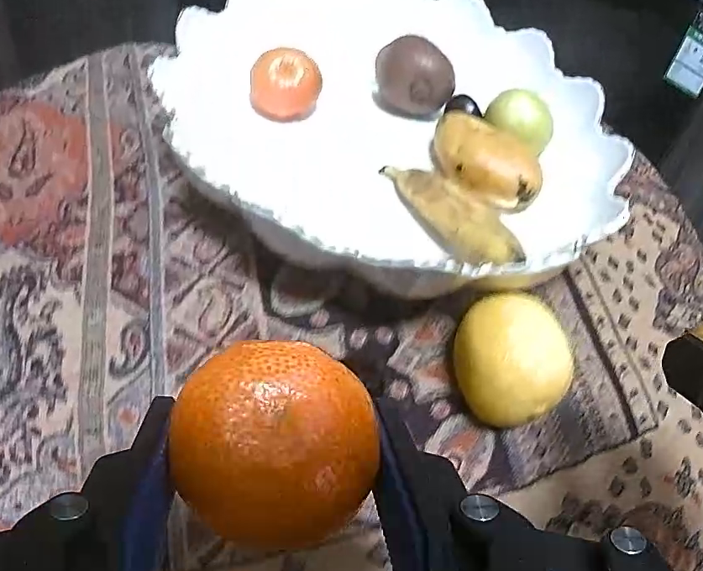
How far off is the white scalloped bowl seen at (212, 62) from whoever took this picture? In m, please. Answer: I'd say 0.297 meters.
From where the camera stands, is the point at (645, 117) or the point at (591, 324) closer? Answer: That's the point at (591, 324).
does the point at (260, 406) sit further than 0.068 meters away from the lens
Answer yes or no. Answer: Yes.
